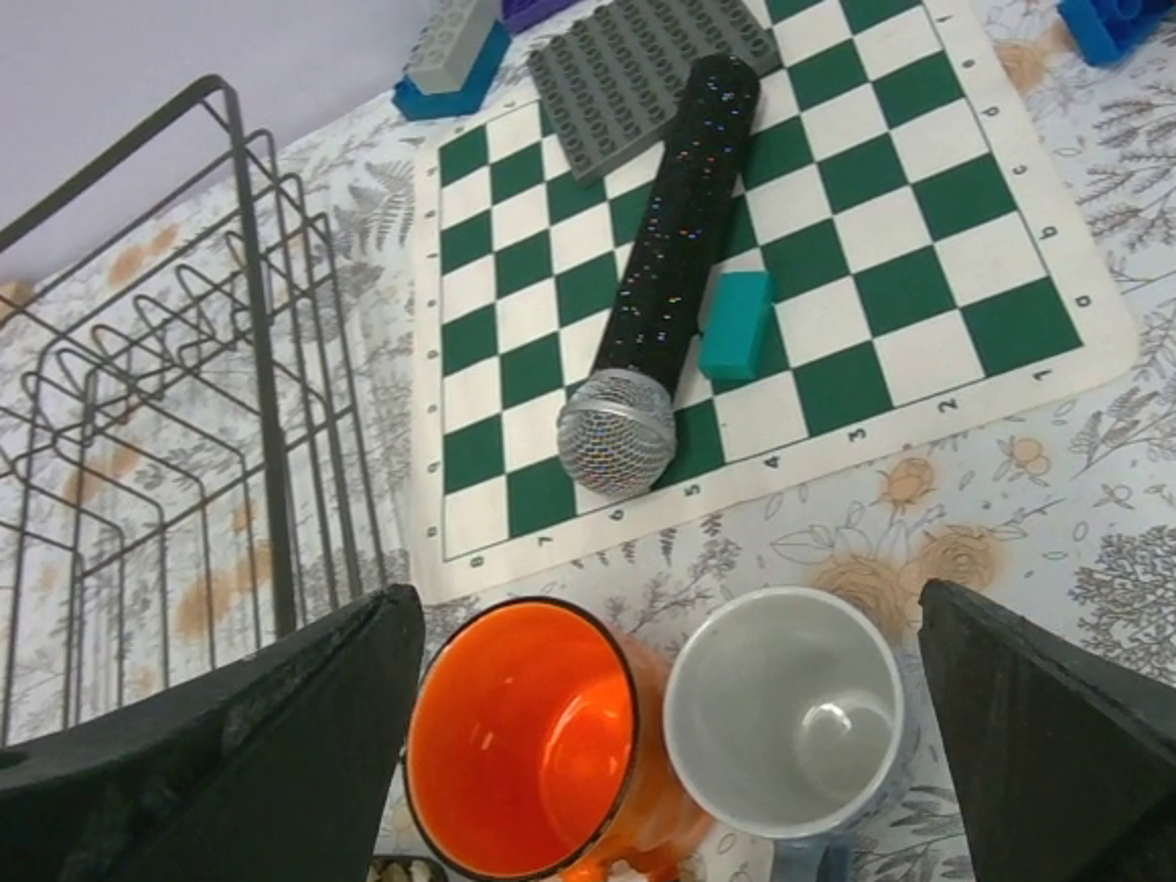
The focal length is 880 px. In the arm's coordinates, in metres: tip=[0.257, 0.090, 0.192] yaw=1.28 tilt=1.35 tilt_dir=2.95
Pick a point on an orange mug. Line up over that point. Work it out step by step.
Orange mug: pixel (548, 795)
Going straight down, the gripper lands at: (898, 766)
Error right in the image ≈ -0.136 m
Error up in the image ≈ -0.004 m
Image right, in the arm's axes = (cos(yaw), sin(yaw)) = (cos(1.28), sin(1.28)) = (0.287, 0.958)
Image up, in the arm's axes = (-sin(yaw), cos(yaw)) = (-0.958, 0.287)
Move = error right * image right + error up * image up = -0.136 * (0.287, 0.958) + (-0.004) * (-0.958, 0.287) = (-0.035, -0.131) m
Goal = tip + move = (0.257, 0.090) + (-0.035, -0.131) = (0.222, -0.041) m
Distance to move = sqrt((-0.035)^2 + (-0.131)^2) = 0.136 m
Lined up before the move (within 0.02 m)? 0.136 >= 0.02, so no
